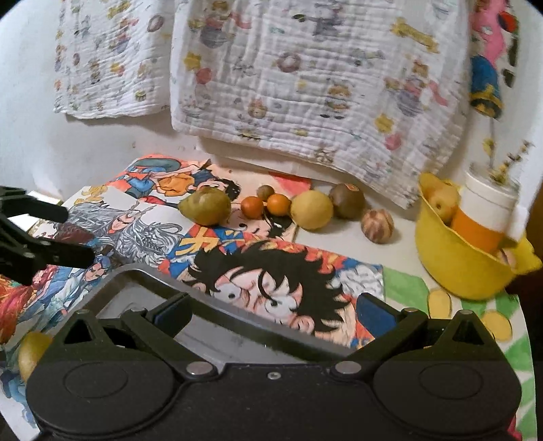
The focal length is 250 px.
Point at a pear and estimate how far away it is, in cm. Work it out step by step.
Pixel: (208, 207)
Edge pixels: (195, 191), (217, 223)
Apparent size = sqrt((217 - 195)^2 + (223 - 191)^2) = 39 px
Physical size: about 5.3 cm
Distance from the camera = focal length * physical size / apparent size = 250 * 5.3 / 39 = 34.0 cm
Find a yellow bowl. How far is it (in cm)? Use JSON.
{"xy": [470, 273], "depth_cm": 23.4}
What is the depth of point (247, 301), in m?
0.256
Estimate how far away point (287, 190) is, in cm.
44.1
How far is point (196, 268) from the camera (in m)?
0.288
